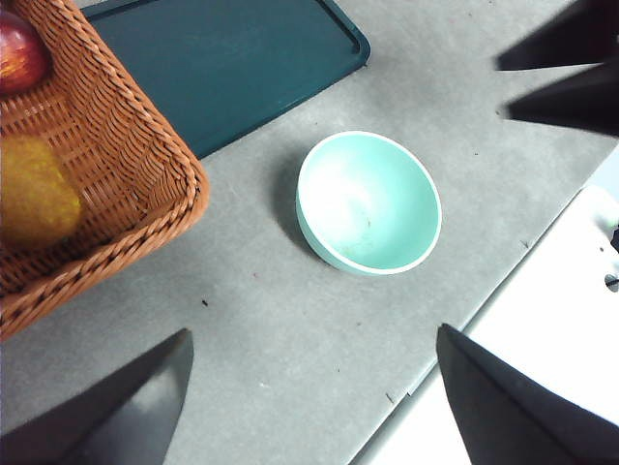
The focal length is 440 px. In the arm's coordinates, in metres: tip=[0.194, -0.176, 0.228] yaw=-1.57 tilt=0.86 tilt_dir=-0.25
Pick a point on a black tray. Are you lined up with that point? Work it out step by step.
Black tray: pixel (223, 58)
Where the gripper would land if lowered vertically: (236, 408)
Error right in the picture ≈ -0.037 m
Error up in the picture ≈ 0.295 m
Picture right, in the arm's axes = (cos(yaw), sin(yaw)) = (cos(-1.57), sin(-1.57)) = (0.001, -1.000)
Picture up, in the arm's axes = (-sin(yaw), cos(yaw)) = (1.000, 0.001)
Move = error right * picture right + error up * picture up = -0.037 * (0.001, -1.000) + 0.295 * (1.000, 0.001) = (0.295, 0.037) m
Goal = tip + move = (0.194, -0.176) + (0.295, 0.037) = (0.489, -0.139) m
Distance to move = sqrt(0.295^2 + 0.037^2) = 0.297 m
Lined up (within 0.02 m)? 0.297 >= 0.02, so no
